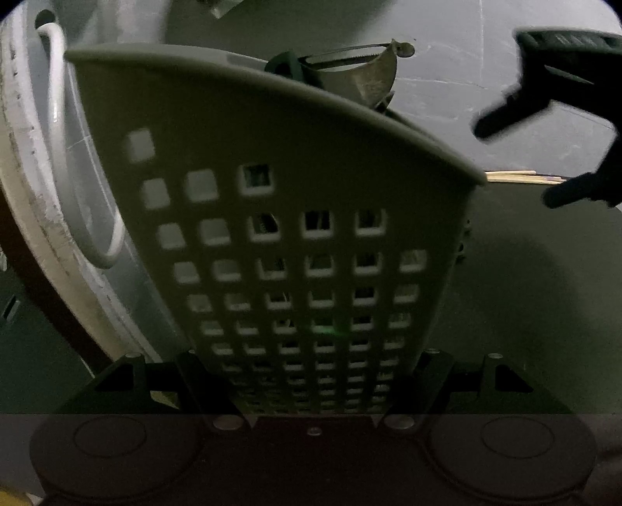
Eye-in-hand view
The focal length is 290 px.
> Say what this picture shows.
A close view of a greyish plastic holder with rows of square holes, with some items sticking out of its top and dark gripper parts in front of it.
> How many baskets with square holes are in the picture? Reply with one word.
One
> How far apart are the grey plastic utensil basket at 296,218 and the spot at 521,177 in real space, point to point? (Unit: cm)
58.1 centimeters
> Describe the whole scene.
A dull grey plastic container with a grid of square holes fills the middle of a dim, wide-angle view, and a few objects poke out over its rim. Dark mechanical parts run along the bottom, and another black clamp-like shape reaches in from the upper right. The surfaces behind are grey, with a curved white tube or handle on the left.
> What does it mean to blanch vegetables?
Boil them briefly, then cool them in ice water.
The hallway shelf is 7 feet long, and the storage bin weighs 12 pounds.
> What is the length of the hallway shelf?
The hallway shelf is 7 feet long.
> is the grey plastic utensil basket at 296,218 further away than 10 centimeters from cam
Answer yes or no.
no
> How far does the camera sit from the spot at 521,177? (Unit: cm)
44.0 centimeters
